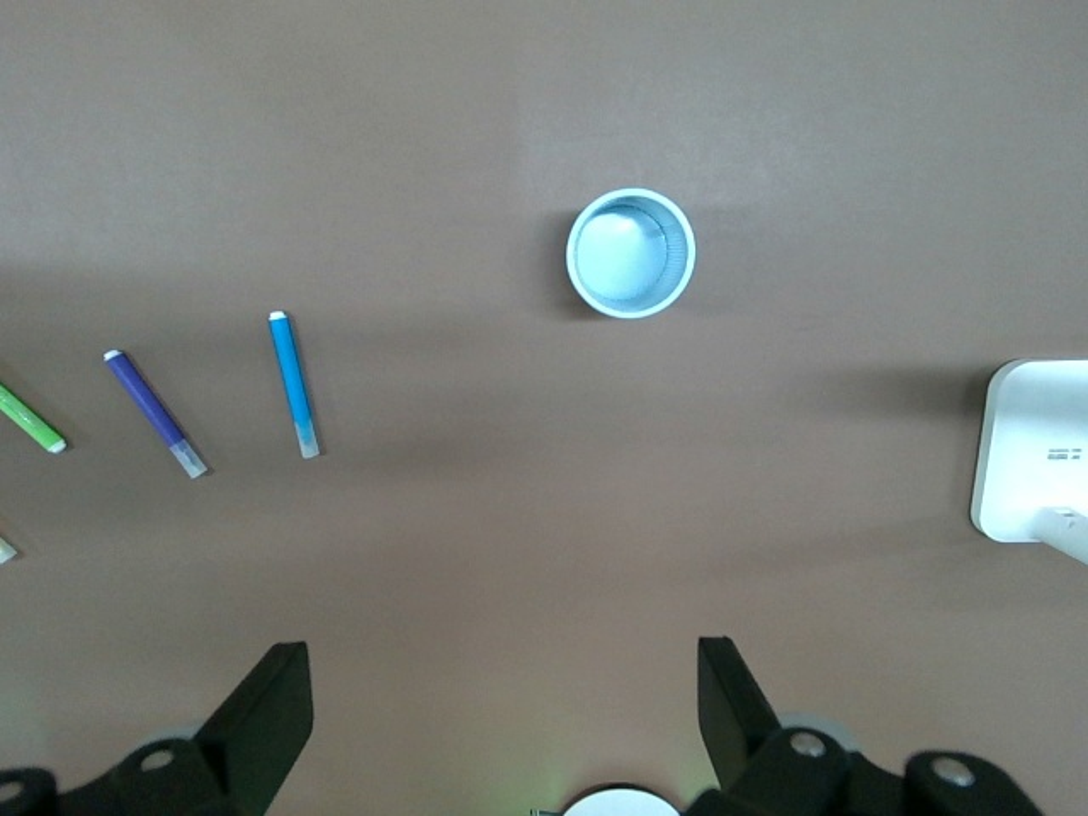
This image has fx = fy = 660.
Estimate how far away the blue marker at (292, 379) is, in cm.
58.9
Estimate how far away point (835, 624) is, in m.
0.644
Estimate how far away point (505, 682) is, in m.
0.667
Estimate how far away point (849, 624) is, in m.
0.644
